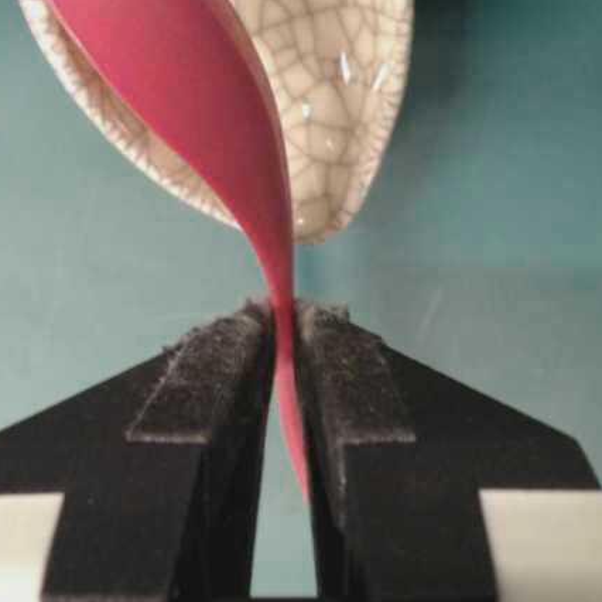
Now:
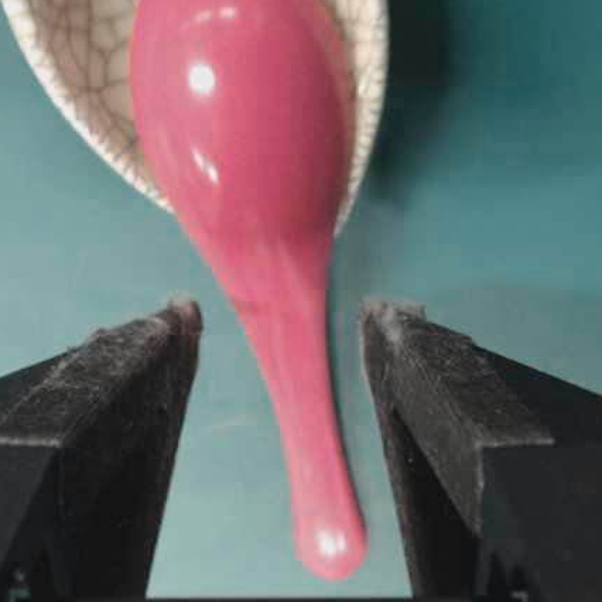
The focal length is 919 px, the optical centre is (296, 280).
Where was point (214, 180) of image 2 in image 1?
moved
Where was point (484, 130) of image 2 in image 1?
[498, 111]
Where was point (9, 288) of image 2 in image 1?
[3, 254]
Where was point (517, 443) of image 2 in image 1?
on the gripper
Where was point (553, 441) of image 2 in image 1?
on the gripper
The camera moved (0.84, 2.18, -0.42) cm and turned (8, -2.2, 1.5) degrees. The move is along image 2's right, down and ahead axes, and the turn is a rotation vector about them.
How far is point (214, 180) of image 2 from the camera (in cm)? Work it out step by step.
In image 1: it moved, so can't triangulate
Estimated depth ≈ 15.6 cm
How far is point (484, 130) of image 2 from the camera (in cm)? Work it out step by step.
In image 1: (498, 111)
Lens distortion: small
With the camera's turn undone = (498, 111) rotated by (-8, 2.2, -1.5) degrees = (529, 235)
Disparity in y = 235 − 130 = 105 px
Pixels from centre = 235 − 280 = -45 px
Depth = (focal length × move down − pixels from centre × move ahead) ÷ disparity = (919 × 2.18 − (-45) × (-0.42)) ÷ 105 = (2003.42 − 18.9) ÷ 105 = 1984.52 ÷ 105 = 18.9 cm
